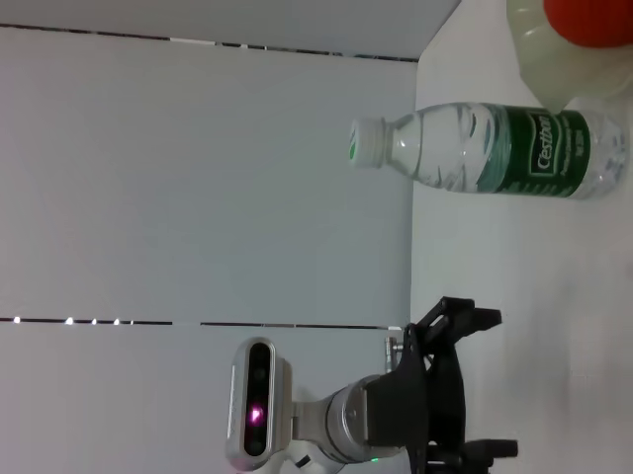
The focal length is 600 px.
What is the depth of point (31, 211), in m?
0.828
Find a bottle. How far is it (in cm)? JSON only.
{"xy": [465, 147], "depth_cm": 37.9}
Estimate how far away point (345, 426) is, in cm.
43.6
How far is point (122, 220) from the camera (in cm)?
84.4
